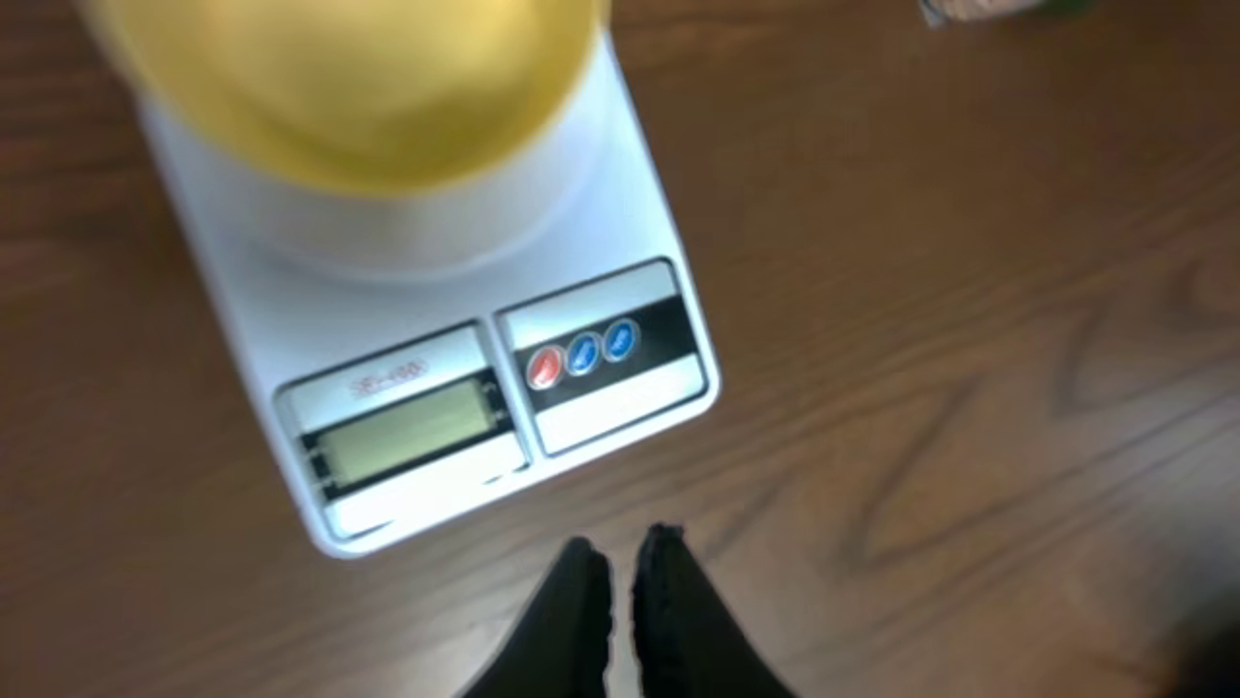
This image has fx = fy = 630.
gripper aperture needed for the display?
1.9 cm

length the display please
5.3 cm

